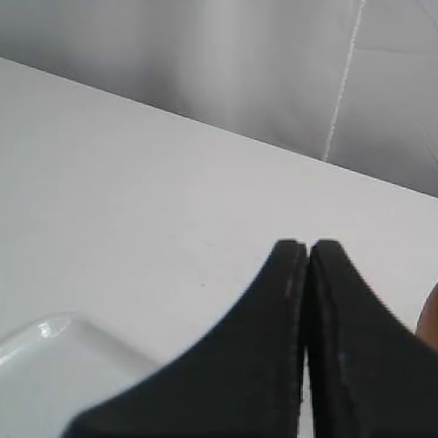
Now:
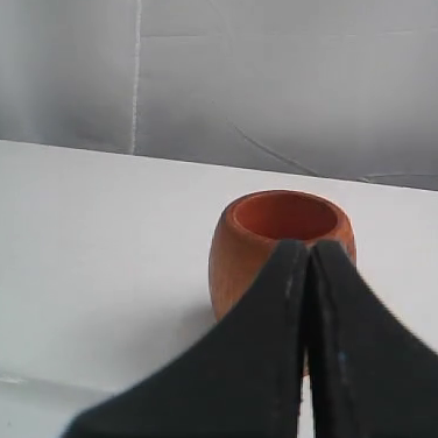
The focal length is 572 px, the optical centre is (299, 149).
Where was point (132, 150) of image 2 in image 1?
[325, 159]
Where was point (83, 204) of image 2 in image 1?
[276, 215]
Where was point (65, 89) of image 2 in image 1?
[272, 90]
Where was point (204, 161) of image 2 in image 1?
[394, 184]
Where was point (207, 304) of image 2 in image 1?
hidden
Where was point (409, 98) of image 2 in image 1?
out of view
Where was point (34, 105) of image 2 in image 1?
[241, 101]
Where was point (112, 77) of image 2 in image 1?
[318, 85]
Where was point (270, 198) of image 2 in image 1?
out of view
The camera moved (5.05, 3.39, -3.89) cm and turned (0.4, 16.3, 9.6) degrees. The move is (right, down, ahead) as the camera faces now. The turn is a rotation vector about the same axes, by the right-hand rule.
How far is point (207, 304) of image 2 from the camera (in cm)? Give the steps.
In image 1: hidden, so can't triangulate
Depth ≈ 47.8 cm
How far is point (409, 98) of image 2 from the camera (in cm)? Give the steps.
In image 1: out of view, so can't triangulate
Depth ≈ 78.4 cm
